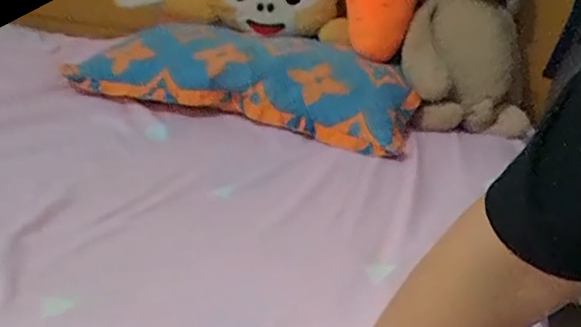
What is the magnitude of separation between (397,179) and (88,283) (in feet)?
1.712

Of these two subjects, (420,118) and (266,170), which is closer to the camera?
(266,170)

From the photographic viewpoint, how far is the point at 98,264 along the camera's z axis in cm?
72.7

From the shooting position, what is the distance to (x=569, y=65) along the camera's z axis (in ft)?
4.186

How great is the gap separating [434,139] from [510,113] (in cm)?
21.3

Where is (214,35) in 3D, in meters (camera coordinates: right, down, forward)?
(-0.155, -0.261, 1.152)

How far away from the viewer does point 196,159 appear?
1.028 meters

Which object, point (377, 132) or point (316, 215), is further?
point (377, 132)

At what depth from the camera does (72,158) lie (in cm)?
106.5

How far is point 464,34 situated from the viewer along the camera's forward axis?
48.11 inches

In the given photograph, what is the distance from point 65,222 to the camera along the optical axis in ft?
2.520

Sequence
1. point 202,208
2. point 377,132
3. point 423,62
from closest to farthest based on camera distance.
point 202,208
point 377,132
point 423,62

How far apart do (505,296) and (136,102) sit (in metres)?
0.907

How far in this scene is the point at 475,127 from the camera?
1.173 meters

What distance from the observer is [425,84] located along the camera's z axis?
3.834 ft

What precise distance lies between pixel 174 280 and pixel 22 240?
0.635 ft

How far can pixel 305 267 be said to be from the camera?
757mm

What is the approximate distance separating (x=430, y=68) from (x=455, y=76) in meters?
0.055

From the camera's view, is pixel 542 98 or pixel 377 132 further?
pixel 542 98

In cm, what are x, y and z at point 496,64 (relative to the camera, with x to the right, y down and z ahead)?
(44.2, -21.3, 121.3)

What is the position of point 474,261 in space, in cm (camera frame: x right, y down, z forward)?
(10.9, 5.8, 33.5)

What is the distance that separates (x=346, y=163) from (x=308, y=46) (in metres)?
0.333

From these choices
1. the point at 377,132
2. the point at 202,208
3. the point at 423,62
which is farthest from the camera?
the point at 423,62
